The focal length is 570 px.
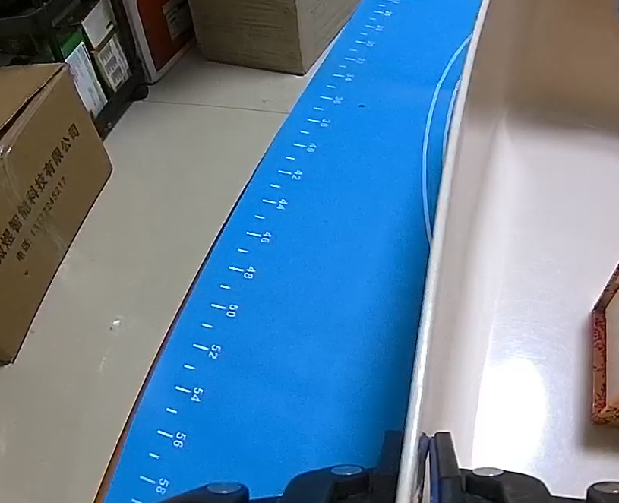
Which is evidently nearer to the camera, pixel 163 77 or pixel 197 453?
pixel 197 453

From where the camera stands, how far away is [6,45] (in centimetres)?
84.3

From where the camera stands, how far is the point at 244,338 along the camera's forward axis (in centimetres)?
23.4

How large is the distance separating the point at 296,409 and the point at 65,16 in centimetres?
88.4

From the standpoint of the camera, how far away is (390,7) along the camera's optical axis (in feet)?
1.22

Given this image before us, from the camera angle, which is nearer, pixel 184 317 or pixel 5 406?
pixel 184 317

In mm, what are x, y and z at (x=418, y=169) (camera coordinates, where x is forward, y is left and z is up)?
(278, -54, 42)

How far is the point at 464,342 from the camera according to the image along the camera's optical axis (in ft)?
0.69

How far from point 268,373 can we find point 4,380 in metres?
0.71

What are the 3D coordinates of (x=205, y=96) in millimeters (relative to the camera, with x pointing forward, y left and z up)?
(1054, 207, 298)

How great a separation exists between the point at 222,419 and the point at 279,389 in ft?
0.09

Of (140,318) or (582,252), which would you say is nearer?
(582,252)

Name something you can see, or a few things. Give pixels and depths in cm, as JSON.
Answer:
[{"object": "blue mat", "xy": [296, 241], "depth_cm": 25.9}, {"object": "beige bin", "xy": [571, 178], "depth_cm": 26.5}]

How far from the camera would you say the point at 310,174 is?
11.12 inches

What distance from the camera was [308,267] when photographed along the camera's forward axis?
0.25 m

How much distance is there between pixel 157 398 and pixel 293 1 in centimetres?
85.4

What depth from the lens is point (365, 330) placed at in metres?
0.23

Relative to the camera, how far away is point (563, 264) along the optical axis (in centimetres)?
23.6
